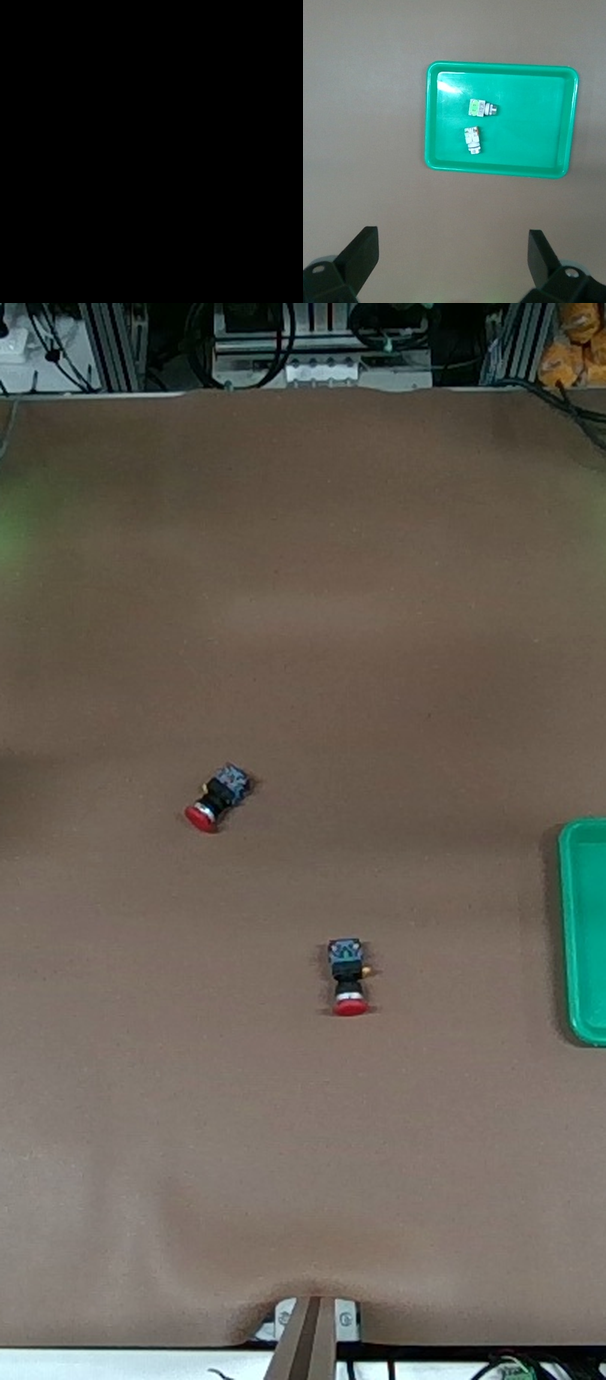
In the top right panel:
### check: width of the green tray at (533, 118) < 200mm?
No.

